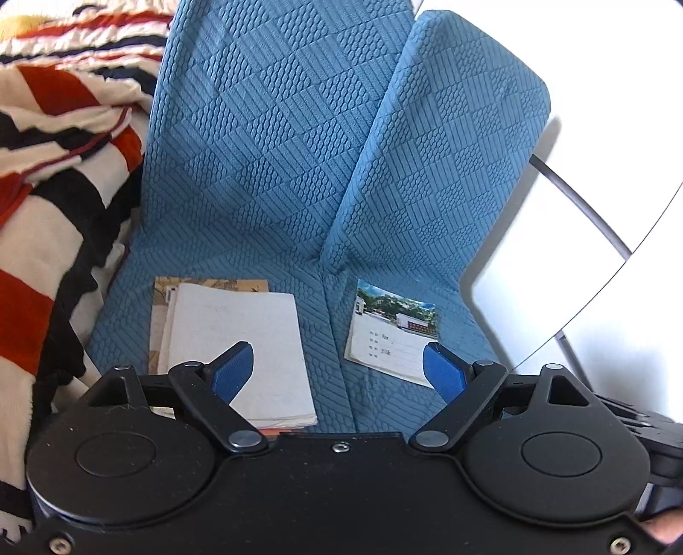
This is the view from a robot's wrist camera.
Of the surface at (267, 355) and the surface at (245, 210), which lies nearer to the camera?
Answer: surface at (267, 355)
what depth is the surface at (410, 216) at
Answer in cm. Just the number.
Answer: 60.2
The surface at (245, 210) from the surface at (358, 190), distance, in cm? Just the number.
Answer: 20.4
Tell me: the surface at (553, 345) or the surface at (598, 150), which is nearer the camera?
Answer: surface at (598, 150)
The surface at (124, 67) — depth, in cm? Just the number.
Answer: 45.2
Report the depth value at the surface at (358, 190). Answer in cm. Just the number.
Answer: 52.8
